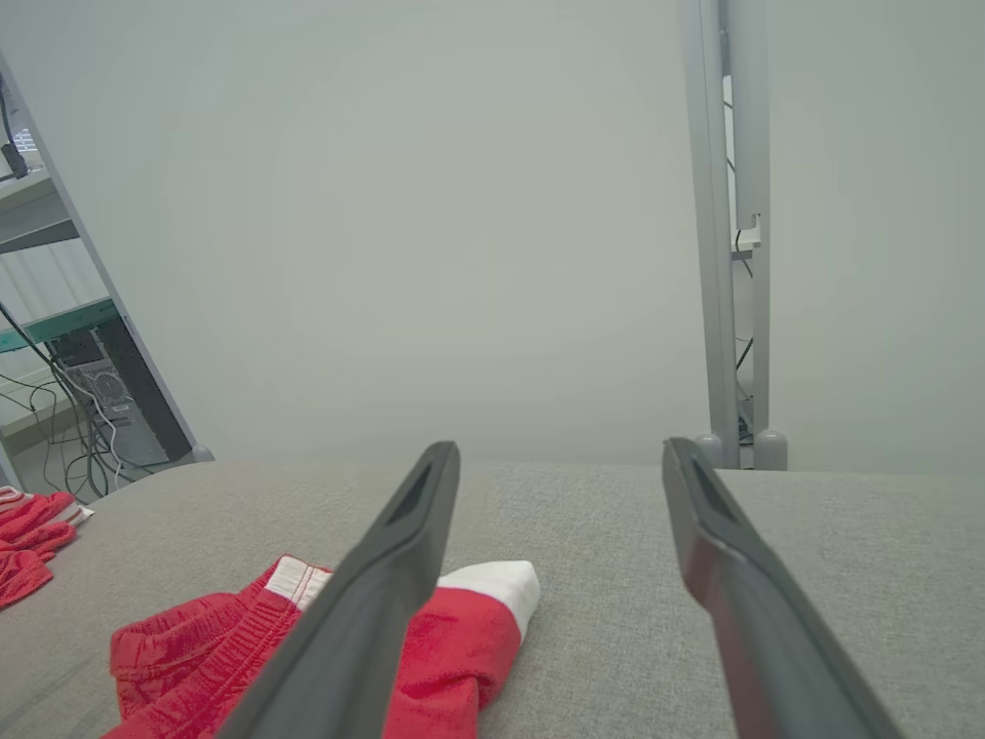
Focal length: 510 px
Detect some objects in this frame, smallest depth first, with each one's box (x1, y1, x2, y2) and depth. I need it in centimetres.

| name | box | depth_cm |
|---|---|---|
| red garment | [106, 556, 540, 739] | 21.1 |
| black computer tower | [47, 317, 191, 466] | 145.4 |

